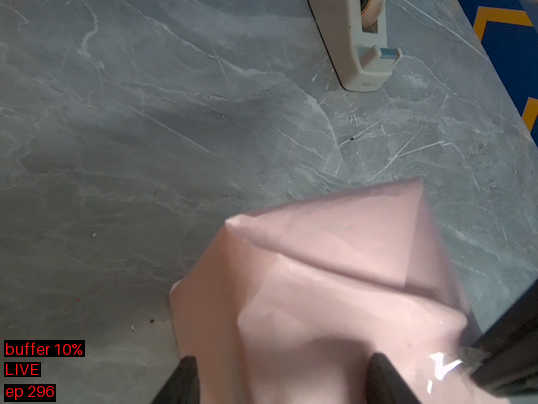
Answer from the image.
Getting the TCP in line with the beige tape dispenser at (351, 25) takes 6.7 centimetres right and 7.1 centimetres up.
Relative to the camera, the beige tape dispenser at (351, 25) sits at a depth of 31.0 centimetres.
